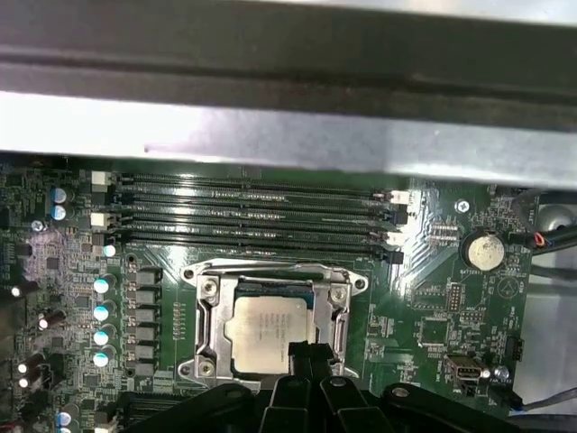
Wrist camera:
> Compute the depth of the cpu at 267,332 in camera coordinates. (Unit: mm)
194mm
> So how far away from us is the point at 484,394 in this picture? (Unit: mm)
209mm
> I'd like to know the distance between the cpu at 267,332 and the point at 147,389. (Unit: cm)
8.0cm
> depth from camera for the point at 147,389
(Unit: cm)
20.5cm
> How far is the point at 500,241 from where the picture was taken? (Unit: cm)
19.3cm
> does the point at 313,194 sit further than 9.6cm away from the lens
yep
